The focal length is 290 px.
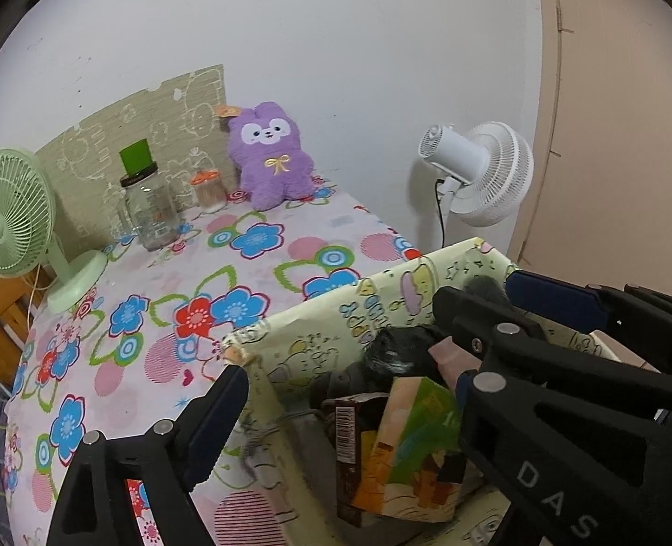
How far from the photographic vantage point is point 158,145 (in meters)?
0.448

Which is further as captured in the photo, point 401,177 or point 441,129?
point 401,177

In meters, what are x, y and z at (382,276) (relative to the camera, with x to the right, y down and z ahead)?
(0.028, 0.002, 0.172)

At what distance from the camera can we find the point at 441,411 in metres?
0.121

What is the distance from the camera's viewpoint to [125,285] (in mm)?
363

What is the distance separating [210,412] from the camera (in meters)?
0.074

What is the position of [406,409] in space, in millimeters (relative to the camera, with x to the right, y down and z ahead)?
(32, 63, 118)

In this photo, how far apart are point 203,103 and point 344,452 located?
59.5cm

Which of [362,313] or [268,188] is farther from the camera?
[268,188]

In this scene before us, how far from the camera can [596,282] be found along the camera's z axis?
2.426 ft

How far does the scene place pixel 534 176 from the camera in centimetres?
88.7

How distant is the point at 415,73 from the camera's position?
57.8 cm

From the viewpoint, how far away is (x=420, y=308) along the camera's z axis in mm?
200

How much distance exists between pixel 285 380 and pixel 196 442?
11.7 centimetres

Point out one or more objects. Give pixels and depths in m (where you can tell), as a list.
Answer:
- flowered cloth (185, 291): 0.334 m
- pale yellow cartoon-print fabric box (347, 305): 0.167 m
- green desk fan (18, 217)
- small jar (208, 191): 0.478 m
- white floor fan (482, 175): 0.585 m
- brown carton (347, 449): 0.124 m

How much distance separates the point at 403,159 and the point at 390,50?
0.304m

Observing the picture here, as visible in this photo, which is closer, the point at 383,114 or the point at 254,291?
the point at 254,291

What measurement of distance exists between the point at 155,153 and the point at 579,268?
53.43 inches
